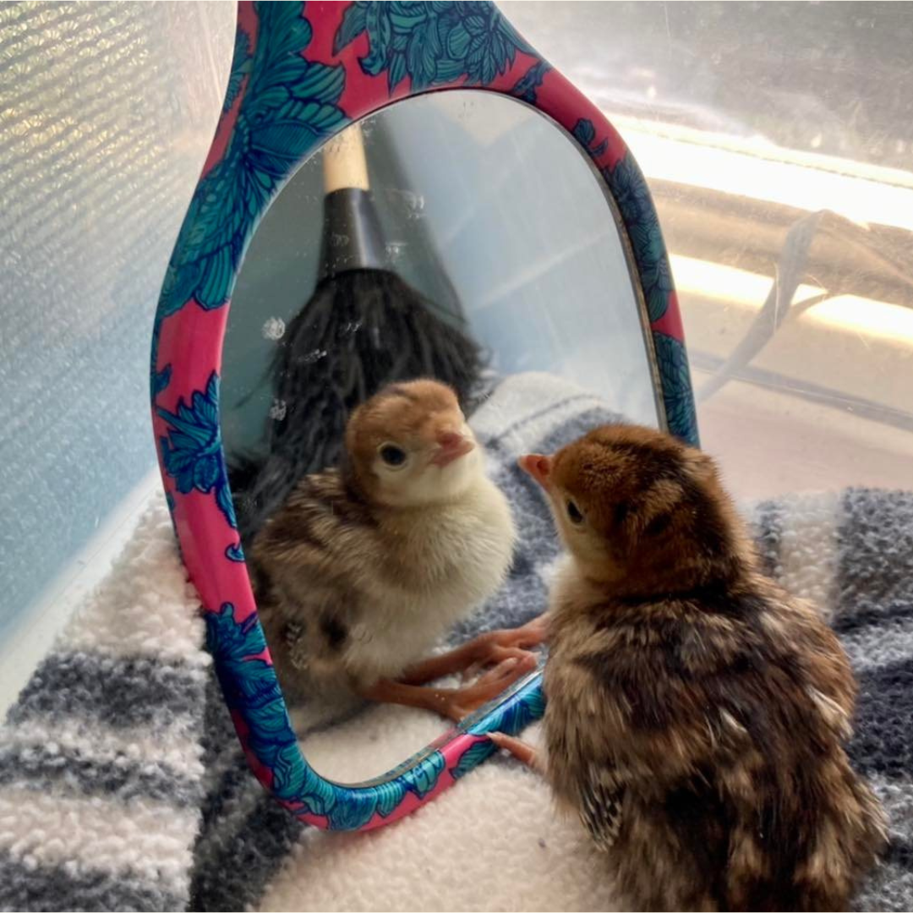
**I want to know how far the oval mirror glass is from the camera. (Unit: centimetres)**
Roughly 29.7 cm.

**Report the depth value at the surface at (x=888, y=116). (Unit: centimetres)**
Roughly 41.4 cm.

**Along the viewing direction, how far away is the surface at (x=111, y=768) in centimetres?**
Roughly 27.1 cm.

